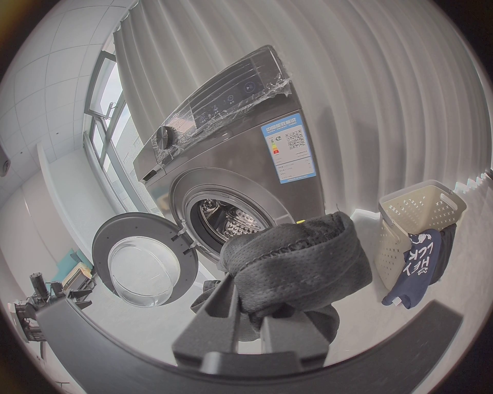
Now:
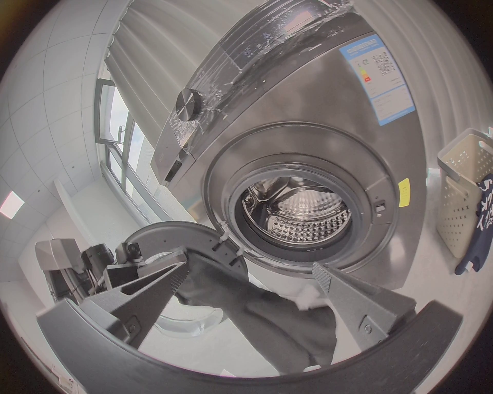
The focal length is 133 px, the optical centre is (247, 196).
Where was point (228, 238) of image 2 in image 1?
[185, 232]
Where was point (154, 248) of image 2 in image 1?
[127, 232]
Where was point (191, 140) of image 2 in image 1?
[164, 160]
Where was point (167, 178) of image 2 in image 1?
[144, 178]
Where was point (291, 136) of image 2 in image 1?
[225, 177]
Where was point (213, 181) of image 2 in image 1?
[177, 190]
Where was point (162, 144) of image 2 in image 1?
[144, 153]
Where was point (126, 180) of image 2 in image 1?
[106, 156]
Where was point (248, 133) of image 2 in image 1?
[199, 168]
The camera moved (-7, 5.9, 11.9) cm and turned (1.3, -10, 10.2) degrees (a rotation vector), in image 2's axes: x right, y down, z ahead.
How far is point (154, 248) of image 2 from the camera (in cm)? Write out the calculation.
Match in image 1: (127, 232)
Lens distortion: too large to triangulate
Depth ≈ 31.3 cm
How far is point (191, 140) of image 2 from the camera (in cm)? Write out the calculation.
Match in image 1: (164, 160)
Lens distortion: too large to triangulate
Depth ≈ 24.4 cm
